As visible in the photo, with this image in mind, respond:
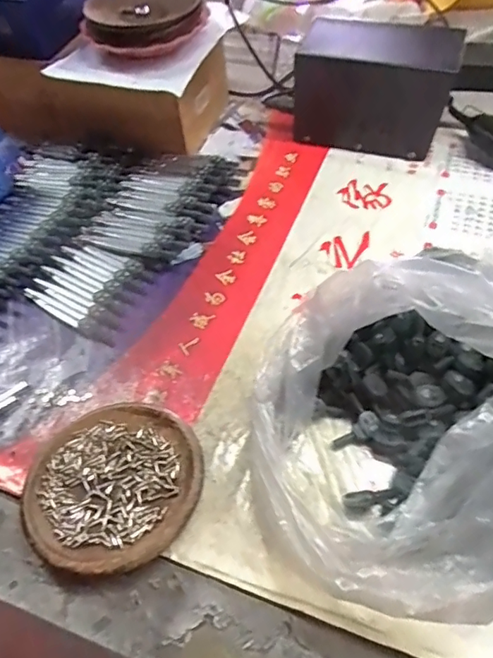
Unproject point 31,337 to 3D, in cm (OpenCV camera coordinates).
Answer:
(-18.6, 0.7, 44.3)

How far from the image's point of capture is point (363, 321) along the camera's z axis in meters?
0.349

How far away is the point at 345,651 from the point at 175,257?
337 mm

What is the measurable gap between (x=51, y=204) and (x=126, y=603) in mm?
384

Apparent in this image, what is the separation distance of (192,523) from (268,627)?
0.249 ft

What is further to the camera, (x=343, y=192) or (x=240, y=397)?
(x=343, y=192)

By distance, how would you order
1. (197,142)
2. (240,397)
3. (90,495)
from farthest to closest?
1. (197,142)
2. (240,397)
3. (90,495)

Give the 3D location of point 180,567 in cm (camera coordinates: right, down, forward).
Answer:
(-4.1, 14.8, 32.1)

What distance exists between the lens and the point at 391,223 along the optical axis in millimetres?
496

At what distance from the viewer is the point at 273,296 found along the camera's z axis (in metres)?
0.456

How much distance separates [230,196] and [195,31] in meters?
0.168

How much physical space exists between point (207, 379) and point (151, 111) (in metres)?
0.315

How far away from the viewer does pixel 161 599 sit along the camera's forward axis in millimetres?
311

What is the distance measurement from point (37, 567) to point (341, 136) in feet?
1.620

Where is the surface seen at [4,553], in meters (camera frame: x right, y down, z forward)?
(-0.154, 0.143, 0.330)

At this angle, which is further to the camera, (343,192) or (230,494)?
(343,192)

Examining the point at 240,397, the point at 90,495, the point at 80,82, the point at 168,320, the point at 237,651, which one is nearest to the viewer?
the point at 237,651

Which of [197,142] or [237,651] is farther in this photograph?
[197,142]

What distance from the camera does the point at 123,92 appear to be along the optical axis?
50.3 cm

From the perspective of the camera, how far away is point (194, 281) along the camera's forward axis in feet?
1.532

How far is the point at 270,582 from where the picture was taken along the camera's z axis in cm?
31.0

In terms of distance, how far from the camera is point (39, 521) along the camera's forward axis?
0.326 meters

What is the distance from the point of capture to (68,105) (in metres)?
0.576
